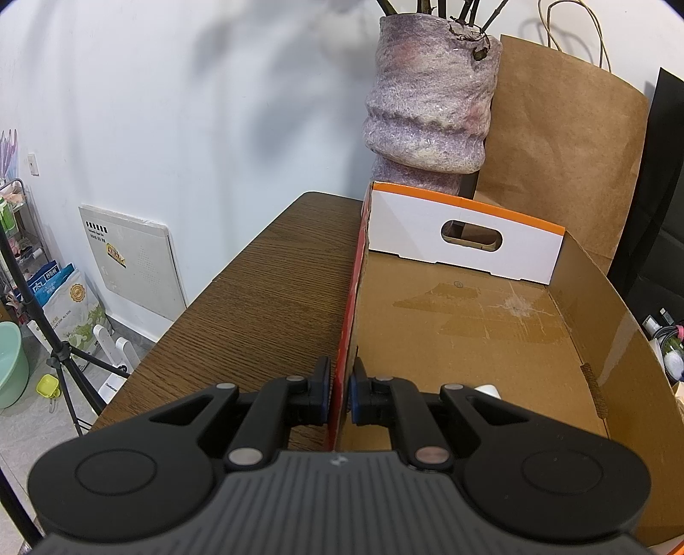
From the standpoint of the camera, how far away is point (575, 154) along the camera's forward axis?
10.26 inches

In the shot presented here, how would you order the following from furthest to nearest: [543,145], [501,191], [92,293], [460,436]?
1. [92,293]
2. [501,191]
3. [543,145]
4. [460,436]

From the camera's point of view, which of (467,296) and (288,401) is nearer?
(288,401)

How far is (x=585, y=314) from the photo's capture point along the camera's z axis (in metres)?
0.238

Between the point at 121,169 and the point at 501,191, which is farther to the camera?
the point at 121,169

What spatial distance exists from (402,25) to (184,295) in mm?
754

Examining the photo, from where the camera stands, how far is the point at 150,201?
60.0 centimetres

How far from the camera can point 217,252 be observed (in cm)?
62.3

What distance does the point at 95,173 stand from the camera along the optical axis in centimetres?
60.6

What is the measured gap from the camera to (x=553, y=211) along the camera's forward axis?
302 millimetres

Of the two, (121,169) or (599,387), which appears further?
(121,169)

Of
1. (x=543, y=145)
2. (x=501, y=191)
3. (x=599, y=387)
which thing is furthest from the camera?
(x=501, y=191)

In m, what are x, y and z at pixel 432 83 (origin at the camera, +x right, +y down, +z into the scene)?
(0.080, -0.176, 0.229)

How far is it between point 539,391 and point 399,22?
333 mm

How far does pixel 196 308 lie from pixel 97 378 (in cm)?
110.1

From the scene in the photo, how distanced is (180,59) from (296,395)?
0.574 metres

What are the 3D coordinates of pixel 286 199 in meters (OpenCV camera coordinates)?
(-0.089, -0.140, 0.504)

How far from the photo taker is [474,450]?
6.4 cm

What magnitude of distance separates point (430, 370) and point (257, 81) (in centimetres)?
44.6

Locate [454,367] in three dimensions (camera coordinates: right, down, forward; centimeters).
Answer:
(8.5, 6.1, 22.3)

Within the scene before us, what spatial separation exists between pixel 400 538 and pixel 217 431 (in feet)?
0.176

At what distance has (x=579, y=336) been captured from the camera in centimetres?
24.1

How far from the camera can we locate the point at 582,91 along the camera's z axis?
0.223m
